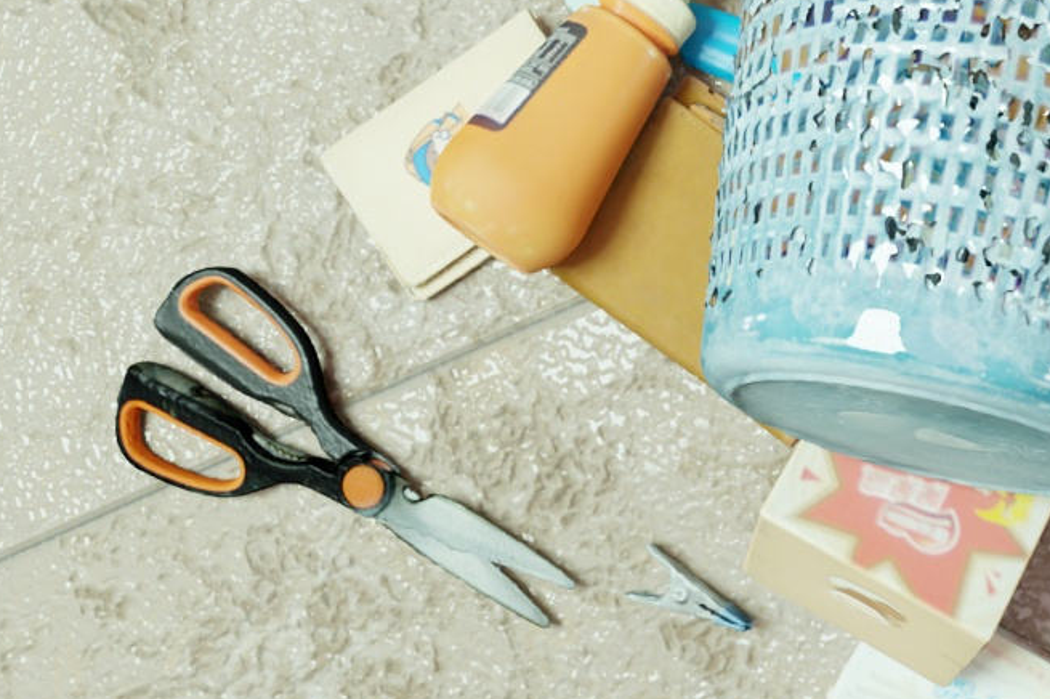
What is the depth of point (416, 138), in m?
0.634
